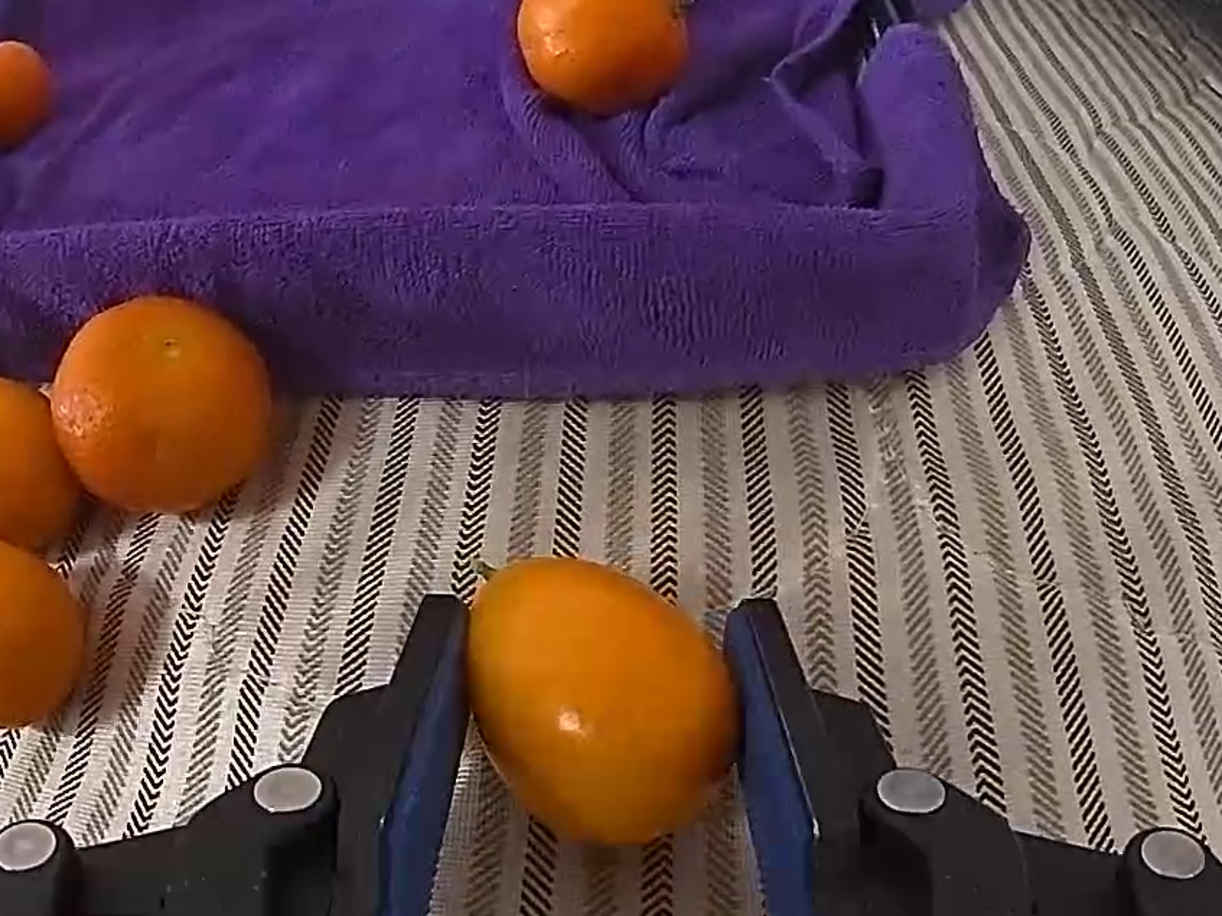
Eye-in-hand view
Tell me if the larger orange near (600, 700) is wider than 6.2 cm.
No.
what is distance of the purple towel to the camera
Close to 22.5 cm.
